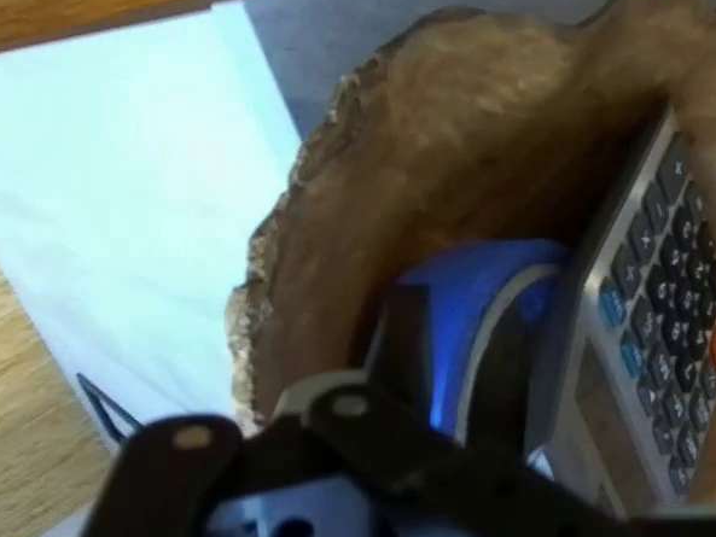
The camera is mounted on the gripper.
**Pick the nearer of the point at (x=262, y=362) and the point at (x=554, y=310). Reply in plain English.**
Out of the point at (x=262, y=362) and the point at (x=554, y=310), closest to the camera is the point at (x=262, y=362).

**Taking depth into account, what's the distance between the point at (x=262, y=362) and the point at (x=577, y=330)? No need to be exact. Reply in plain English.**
A string stretched from the point at (x=262, y=362) to the point at (x=577, y=330) would measure 0.07 m.

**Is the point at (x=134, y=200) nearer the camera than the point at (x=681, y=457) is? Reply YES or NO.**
NO

